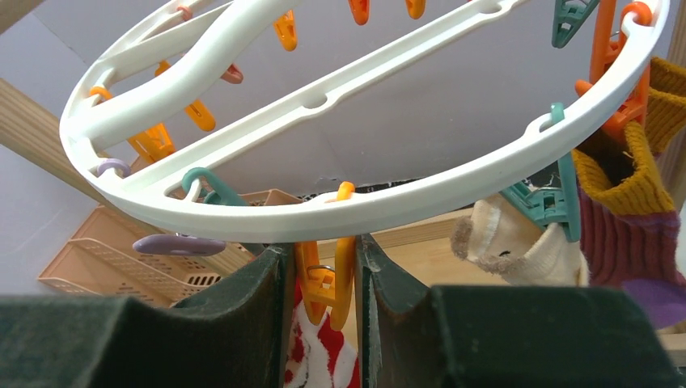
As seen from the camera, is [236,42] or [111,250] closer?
[236,42]

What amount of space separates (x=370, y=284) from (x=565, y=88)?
0.594 m

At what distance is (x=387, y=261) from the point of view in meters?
0.104

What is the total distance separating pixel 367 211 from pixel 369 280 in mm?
25

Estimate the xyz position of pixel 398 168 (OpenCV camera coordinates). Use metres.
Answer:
(0.117, -0.062, 0.749)

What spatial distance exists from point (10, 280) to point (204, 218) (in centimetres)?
71.5

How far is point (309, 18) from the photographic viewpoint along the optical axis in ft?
1.837

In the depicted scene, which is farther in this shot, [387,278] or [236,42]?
[236,42]

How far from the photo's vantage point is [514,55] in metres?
0.523

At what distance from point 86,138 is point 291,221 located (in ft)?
0.416

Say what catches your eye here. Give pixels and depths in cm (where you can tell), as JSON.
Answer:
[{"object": "cream sock", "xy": [518, 246], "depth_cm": 18.0}, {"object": "orange cuff", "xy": [639, 193]}, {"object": "orange clip", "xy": [340, 276], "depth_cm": 13.0}, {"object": "white ring hanger", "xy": [340, 212]}]

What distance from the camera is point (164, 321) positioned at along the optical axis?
4.1 centimetres

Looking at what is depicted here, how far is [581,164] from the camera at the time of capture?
0.615 feet

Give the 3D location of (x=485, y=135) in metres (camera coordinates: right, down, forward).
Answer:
(0.258, -0.113, 0.635)

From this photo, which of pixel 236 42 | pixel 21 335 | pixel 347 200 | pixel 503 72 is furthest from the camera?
pixel 503 72

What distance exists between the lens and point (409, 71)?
0.583 metres

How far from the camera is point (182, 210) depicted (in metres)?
0.113

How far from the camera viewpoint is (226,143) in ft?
0.478
